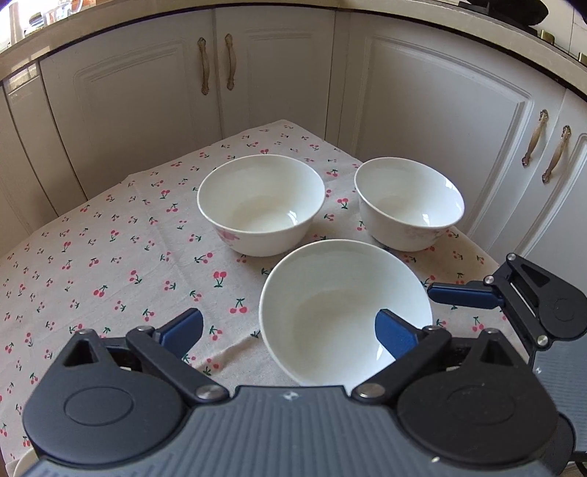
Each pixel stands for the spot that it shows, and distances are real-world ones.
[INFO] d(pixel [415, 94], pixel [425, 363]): 69.5 centimeters
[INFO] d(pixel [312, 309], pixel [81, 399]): 17.9 centimeters
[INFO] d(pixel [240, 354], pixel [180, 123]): 56.0 centimeters
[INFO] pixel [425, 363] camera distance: 7.2 centimeters
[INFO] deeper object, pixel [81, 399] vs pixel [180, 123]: pixel [180, 123]
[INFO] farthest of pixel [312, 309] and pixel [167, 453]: pixel [312, 309]
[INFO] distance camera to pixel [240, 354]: 18.7 centimeters
